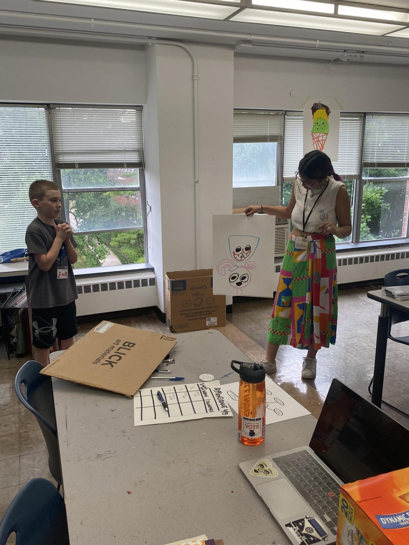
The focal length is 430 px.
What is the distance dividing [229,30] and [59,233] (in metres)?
2.37

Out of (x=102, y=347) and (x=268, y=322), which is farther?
(x=268, y=322)

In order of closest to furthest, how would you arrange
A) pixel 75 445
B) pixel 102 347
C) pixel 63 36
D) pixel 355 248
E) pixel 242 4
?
pixel 75 445
pixel 102 347
pixel 242 4
pixel 63 36
pixel 355 248

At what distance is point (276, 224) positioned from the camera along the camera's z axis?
16.6 ft

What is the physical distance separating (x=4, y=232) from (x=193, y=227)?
1.86m

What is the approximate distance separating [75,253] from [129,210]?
1910 mm

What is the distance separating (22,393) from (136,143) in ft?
11.7

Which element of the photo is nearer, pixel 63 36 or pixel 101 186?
pixel 63 36

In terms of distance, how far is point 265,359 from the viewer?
3.46m

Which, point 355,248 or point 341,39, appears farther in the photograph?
point 355,248

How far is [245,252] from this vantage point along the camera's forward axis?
236 cm

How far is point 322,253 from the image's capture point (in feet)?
9.50

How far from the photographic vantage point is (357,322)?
4508 millimetres

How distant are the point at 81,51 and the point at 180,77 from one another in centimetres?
93

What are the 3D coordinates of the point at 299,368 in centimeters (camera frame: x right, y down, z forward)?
(76, 77, 344)

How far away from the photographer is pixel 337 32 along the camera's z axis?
12.7 feet

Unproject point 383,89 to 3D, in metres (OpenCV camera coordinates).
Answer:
(2.21, -2.25, 5.33)

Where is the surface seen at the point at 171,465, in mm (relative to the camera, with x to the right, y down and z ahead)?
(-90, 522, 1152)

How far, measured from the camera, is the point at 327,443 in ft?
3.83

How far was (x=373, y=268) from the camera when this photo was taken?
5.71 meters

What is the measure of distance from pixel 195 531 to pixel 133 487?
22cm

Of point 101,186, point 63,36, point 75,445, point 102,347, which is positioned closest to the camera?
point 75,445

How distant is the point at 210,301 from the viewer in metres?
4.20
